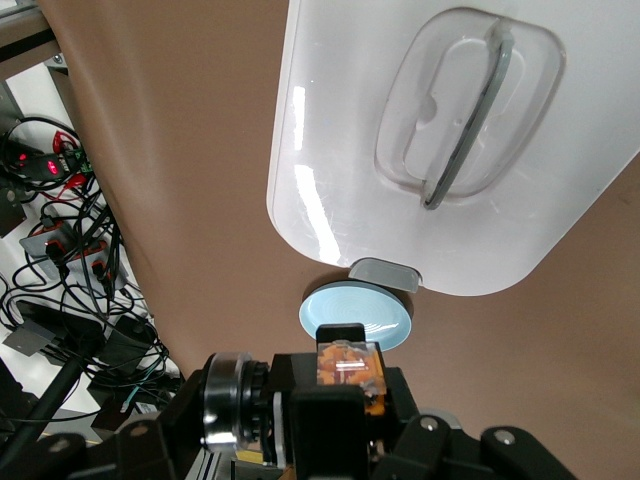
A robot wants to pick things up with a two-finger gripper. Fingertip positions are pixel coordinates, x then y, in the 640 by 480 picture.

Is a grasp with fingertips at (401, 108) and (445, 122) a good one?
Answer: No

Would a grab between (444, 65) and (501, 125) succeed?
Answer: Yes

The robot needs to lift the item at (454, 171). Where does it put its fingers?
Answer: [[435, 125], [479, 136]]

